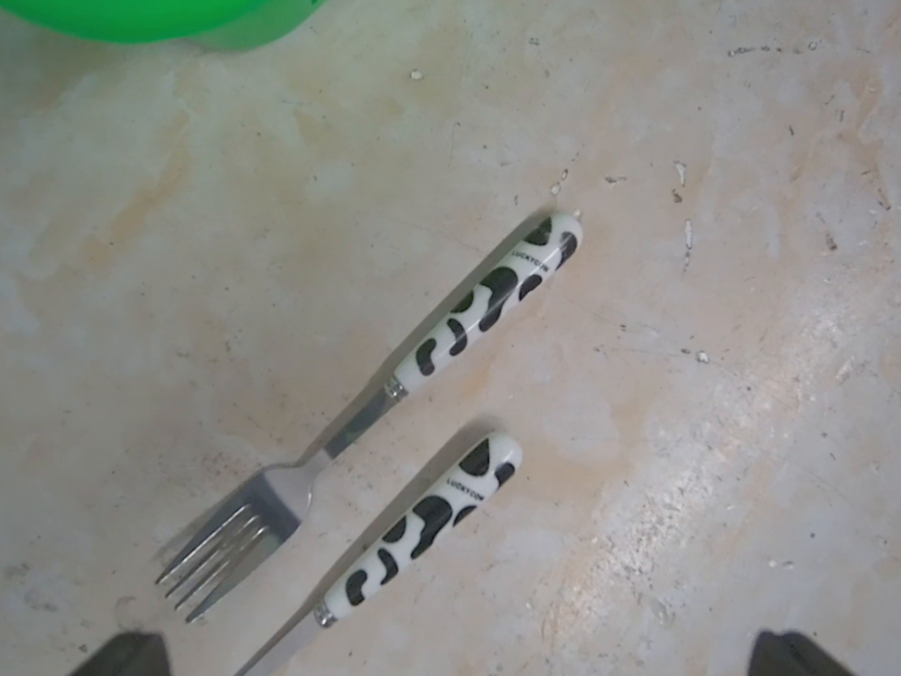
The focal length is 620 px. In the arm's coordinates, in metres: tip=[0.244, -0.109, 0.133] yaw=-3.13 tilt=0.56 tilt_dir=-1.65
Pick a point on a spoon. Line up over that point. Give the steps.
Spoon: at (416, 533)
Where the gripper would land: (415, 477)
Error right in the picture ≈ 0.000 m
Error up in the picture ≈ -0.015 m
Picture right, in the arm's axes = (cos(yaw), sin(yaw)) = (cos(-3.13), sin(-3.13)) = (-1.000, -0.012)
Picture up, in the arm's axes = (-sin(yaw), cos(yaw)) = (0.012, -1.000)
Move = error right * picture right + error up * picture up = 0.000 * (-1.000, -0.012) + (-0.015) * (0.012, -1.000) = (0.000, 0.015) m
Target = tip + move = (0.244, -0.109) + (0.000, 0.015) = (0.244, -0.094) m
Length of the move = sqrt(0.000^2 + 0.015^2) = 0.015 m
Lined up already (within 0.02 m)? 0.015 < 0.02, so yes
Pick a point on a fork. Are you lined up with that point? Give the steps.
Fork: at (434, 345)
Where the gripper would land: (415, 477)
Error right in the picture ≈ 0.005 m
Error up in the picture ≈ 0.042 m
Picture right, in the arm's axes = (cos(yaw), sin(yaw)) = (cos(-3.13), sin(-3.13)) = (-1.000, -0.012)
Picture up, in the arm's axes = (-sin(yaw), cos(yaw)) = (0.012, -1.000)
Move = error right * picture right + error up * picture up = 0.005 * (-1.000, -0.012) + 0.042 * (0.012, -1.000) = (-0.004, -0.042) m
Target = tip + move = (0.244, -0.109) + (-0.004, -0.042) = (0.240, -0.151) m
Length of the move = sqrt((-0.004)^2 + (-0.042)^2) = 0.042 m
Lined up (within 0.02 m)? 0.042 >= 0.02, so no
